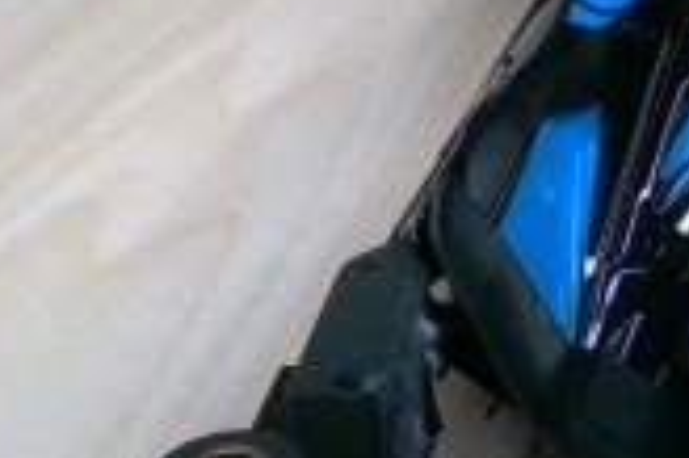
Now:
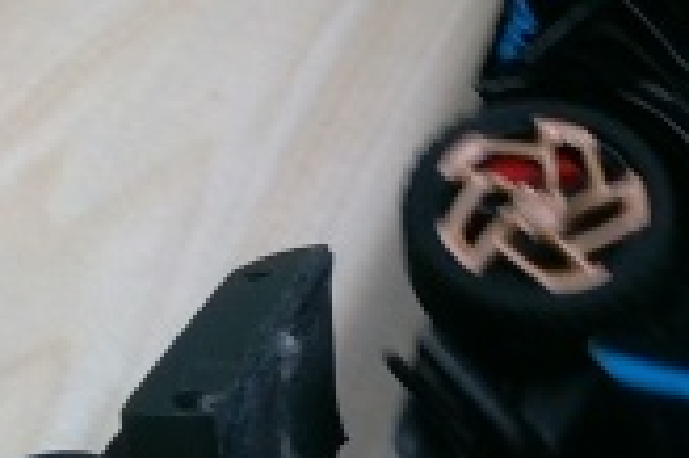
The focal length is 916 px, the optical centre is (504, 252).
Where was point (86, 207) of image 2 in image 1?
[260, 100]
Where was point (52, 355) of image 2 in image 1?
[226, 221]
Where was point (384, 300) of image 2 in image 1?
hidden
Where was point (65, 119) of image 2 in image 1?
[245, 22]
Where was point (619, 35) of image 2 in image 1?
moved
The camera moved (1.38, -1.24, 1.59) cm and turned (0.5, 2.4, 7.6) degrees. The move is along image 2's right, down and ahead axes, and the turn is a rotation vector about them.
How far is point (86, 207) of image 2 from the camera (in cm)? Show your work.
Same point in image 1: (260, 100)
Lens distortion: small
Corrected for the turn = (260, 100) rotated by (-0.5, -2.4, -7.6) degrees = (201, 143)
Shift in x = 201 - 86 = 115 px
Pixels from centre = 201 - 504 = -303 px
Depth = (focal length * move right - pixels from centre * move ahead) / shift = (916 * 1.38 - (-303) * 1.59) / 115 = (1264.08 - (-481.77)) / 115 = 1745.85 / 115 = 15.2 cm
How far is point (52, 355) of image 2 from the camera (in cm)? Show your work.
Same point in image 1: (226, 221)
Lens distortion: small
Corrected for the turn = (226, 221) rotated by (-0.5, -2.4, -7.6) degrees = (183, 269)
Shift in x = 183 - 52 = 131 px
Pixels from centre = 183 - 504 = -321 px
Depth = (focal length * move right - pixels from centre * move ahead) / shift = (916 * 1.38 - (-321) * 1.59) / 131 = (1264.08 - (-510.39)) / 131 = 1774.47 / 131 = 13.5 cm
